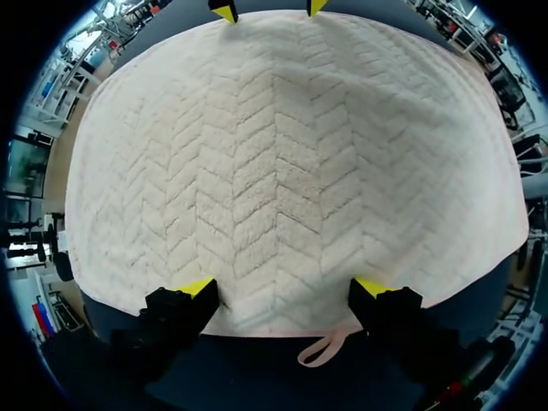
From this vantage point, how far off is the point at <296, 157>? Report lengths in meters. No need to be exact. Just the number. 0.10
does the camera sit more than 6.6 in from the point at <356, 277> No.
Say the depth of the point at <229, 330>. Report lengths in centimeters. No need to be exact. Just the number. 10
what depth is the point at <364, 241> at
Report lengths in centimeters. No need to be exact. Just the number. 10
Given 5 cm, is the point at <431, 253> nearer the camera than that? No.
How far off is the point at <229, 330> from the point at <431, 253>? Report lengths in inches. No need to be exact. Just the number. 6
